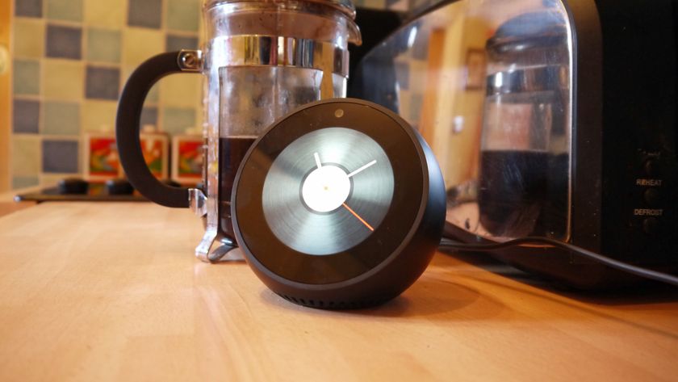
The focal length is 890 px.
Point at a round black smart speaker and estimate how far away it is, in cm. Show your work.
Pixel: (339, 205)
Endpoints: (242, 247), (436, 163)
Size in the image = sqrt((436 - 242)^2 + (247 - 163)^2) = 211 px
Actual size ≈ 10.5 cm
Depth = focal length * actual size / size in the image = 890 * 10.5 / 211 = 44.3 cm
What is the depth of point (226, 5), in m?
0.546
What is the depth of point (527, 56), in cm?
50.9
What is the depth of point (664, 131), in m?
0.468
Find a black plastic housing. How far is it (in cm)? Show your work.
Pixel: (393, 262)
Endpoints: (254, 271), (441, 184)
Size in the image = sqrt((441 - 254)^2 + (271 - 184)^2) = 206 px
Actual size ≈ 10.0 cm
Depth = focal length * actual size / size in the image = 890 * 10.0 / 206 = 43.2 cm
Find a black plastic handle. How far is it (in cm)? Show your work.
Pixel: (133, 129)
Endpoints: (141, 65), (149, 199)
Size in the image = sqrt((149 - 141)^2 + (199 - 65)^2) = 134 px
Actual size ≈ 8.5 cm
Depth = focal length * actual size / size in the image = 890 * 8.5 / 134 = 56.5 cm
